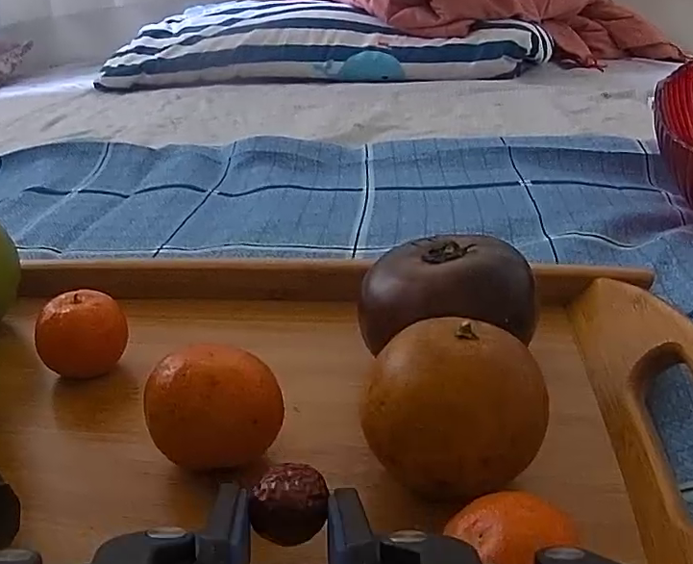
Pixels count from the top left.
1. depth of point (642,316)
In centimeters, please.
26.1 centimeters
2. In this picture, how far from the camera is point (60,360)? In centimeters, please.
26.0 centimeters
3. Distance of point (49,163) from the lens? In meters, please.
0.566 meters
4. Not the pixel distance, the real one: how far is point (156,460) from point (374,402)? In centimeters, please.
7.7 centimeters
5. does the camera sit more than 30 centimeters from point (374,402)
no
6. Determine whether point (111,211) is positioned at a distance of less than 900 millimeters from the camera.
yes
